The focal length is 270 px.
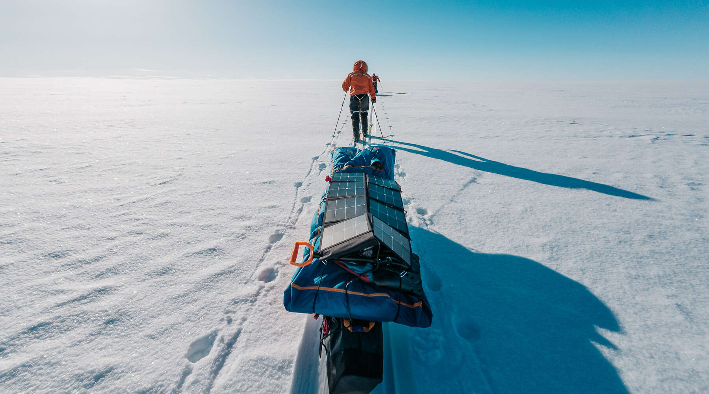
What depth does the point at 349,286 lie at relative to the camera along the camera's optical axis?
5.24 feet

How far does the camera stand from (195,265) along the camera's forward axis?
8.01 ft

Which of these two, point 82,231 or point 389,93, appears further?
point 389,93

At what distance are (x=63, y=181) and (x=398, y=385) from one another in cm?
549

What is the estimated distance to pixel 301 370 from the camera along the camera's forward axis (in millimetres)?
1670

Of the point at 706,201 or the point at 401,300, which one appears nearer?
the point at 401,300

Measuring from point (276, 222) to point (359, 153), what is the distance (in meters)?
1.29

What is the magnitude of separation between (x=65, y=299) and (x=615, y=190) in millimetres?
6570

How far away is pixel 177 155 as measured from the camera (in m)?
5.51

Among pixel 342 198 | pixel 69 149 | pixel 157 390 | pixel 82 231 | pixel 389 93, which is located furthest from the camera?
pixel 389 93

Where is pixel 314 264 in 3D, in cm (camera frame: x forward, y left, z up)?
(170, 25, -44)

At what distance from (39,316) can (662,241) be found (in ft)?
18.6

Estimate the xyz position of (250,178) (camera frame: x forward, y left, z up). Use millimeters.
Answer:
(4438, 1732, 312)

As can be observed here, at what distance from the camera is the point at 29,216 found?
121 inches

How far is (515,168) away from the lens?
16.5 feet

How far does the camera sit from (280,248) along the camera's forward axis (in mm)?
2709

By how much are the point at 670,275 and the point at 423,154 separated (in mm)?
4058

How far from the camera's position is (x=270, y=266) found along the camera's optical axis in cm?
246

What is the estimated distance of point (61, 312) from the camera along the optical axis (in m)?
1.95

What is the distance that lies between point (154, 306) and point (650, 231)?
5039 millimetres

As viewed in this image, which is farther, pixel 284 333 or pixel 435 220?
pixel 435 220

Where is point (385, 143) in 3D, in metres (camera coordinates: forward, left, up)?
(6.75, -0.79, 1.36)

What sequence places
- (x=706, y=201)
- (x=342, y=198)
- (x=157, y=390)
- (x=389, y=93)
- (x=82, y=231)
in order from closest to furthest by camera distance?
(x=157, y=390), (x=342, y=198), (x=82, y=231), (x=706, y=201), (x=389, y=93)
